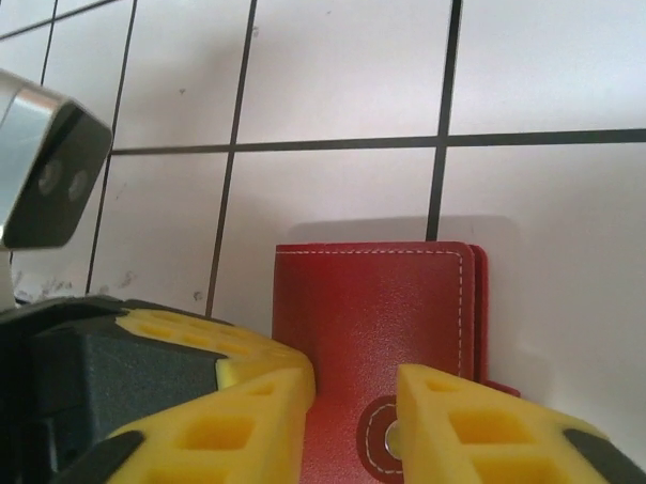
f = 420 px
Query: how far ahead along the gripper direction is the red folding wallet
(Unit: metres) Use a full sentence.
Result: The approach depth from the fingertips to the red folding wallet is about 0.041 m.
